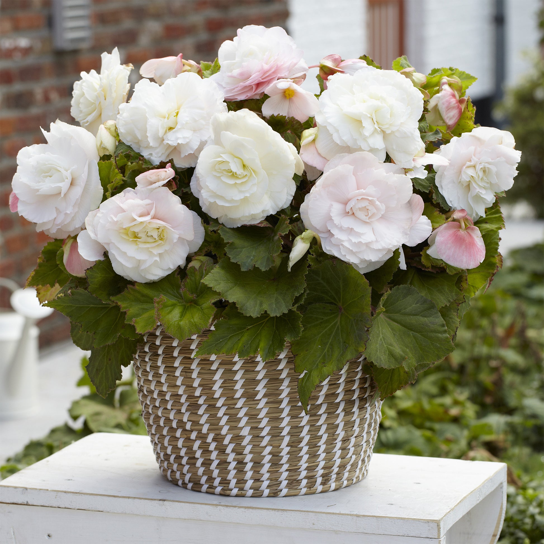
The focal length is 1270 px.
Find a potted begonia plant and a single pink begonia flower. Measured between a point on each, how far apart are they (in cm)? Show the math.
Potted begonia plant: at (265, 247), depth ~ 119.5 cm
Single pink begonia flower: at (458, 242), depth ~ 121.4 cm
Difference in the image plane ~ 18.4 cm
Depth difference = 121.4 - 119.5 = 1.9 cm
Straight-line distance = sqrt(difference in the image plane**2 + depth difference**2) = sqrt(18.4**2 + 1.9**2) = 18.5 cm
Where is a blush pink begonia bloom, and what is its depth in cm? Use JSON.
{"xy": [257, 61], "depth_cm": 124.3}
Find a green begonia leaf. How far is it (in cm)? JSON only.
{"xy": [331, 323], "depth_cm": 120.9}
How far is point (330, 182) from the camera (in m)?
1.175
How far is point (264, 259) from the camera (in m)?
1.183
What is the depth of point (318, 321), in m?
1.212
